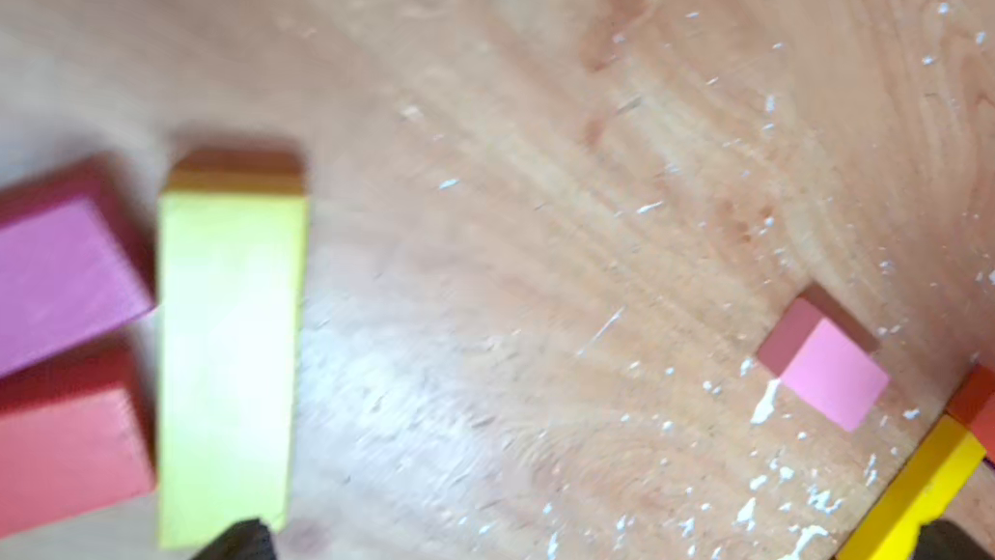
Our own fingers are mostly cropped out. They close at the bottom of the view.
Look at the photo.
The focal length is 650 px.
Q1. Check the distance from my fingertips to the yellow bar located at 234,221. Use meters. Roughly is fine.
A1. Approx. 0.10 m

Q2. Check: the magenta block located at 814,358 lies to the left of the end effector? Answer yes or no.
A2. No

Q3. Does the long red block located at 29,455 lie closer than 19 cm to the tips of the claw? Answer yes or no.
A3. Yes

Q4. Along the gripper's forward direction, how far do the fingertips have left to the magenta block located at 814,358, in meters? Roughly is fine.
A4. Approx. 0.13 m

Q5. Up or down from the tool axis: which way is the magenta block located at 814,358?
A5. Down

